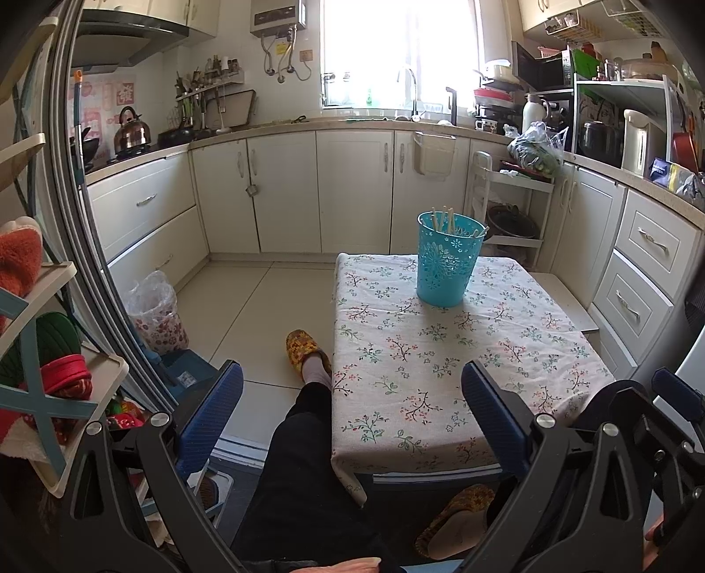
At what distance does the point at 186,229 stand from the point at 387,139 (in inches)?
46.02

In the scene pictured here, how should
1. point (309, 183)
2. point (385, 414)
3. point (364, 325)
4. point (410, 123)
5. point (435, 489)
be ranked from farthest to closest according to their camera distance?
point (309, 183)
point (410, 123)
point (435, 489)
point (364, 325)
point (385, 414)

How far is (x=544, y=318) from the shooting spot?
18.32 inches

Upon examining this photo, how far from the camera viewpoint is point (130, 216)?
0.873 meters

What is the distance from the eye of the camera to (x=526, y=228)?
3.547ft

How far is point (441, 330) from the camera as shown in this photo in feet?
1.521

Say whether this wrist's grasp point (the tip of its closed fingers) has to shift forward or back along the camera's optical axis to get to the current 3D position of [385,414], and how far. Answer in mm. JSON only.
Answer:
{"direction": "forward", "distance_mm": 192}

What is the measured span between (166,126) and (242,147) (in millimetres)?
973

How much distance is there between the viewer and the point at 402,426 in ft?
0.998

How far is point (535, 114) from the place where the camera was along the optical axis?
0.925m

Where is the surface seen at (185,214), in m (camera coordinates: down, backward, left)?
(-0.403, -1.277, 0.926)

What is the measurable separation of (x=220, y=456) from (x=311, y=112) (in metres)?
1.891

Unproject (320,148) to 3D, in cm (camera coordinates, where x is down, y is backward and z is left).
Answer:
(-66.1, -118.0, 14.8)

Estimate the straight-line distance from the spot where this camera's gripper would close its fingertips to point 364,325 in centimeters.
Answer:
34.6

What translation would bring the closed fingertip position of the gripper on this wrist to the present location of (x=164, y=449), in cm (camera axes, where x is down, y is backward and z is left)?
(0.9, 8.0, 5.0)

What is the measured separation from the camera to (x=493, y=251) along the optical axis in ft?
3.763

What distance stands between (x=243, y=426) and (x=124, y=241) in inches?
35.87

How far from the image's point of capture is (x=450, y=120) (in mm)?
1364

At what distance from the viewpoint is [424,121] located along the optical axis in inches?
53.25

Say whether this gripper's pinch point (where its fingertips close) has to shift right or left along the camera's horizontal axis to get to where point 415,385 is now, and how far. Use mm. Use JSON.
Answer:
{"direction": "right", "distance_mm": 92}

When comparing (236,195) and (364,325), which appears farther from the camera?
(236,195)

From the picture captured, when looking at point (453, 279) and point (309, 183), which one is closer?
point (453, 279)

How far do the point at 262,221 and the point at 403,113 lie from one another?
3.649 feet

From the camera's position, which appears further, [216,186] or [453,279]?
[216,186]

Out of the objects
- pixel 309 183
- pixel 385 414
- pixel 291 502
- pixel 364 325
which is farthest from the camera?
pixel 309 183

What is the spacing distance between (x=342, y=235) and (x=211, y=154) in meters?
0.869

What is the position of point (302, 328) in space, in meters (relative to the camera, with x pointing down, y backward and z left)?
(0.174, -1.103, 0.200)
